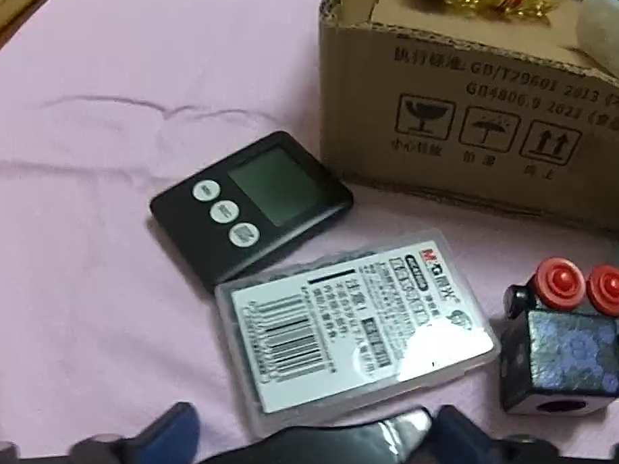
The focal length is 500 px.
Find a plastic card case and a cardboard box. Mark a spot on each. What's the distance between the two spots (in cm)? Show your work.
Plastic card case: at (358, 327), depth ≈ 16.9 cm
Cardboard box: at (561, 158), depth ≈ 17.3 cm
Offset in the image plane ≈ 10.2 cm
Depth offset = 17.3 − 16.9 = 0.4 cm
Total distance = √(offset in the image plane² + depth offset²) = √(10.2² + 0.4²) = 10.2 cm
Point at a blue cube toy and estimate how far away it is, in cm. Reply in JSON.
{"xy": [571, 354], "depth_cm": 14.7}
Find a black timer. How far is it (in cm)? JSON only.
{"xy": [250, 209], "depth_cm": 19.5}
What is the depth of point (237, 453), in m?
0.145
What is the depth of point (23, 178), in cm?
21.2
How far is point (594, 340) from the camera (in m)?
0.150
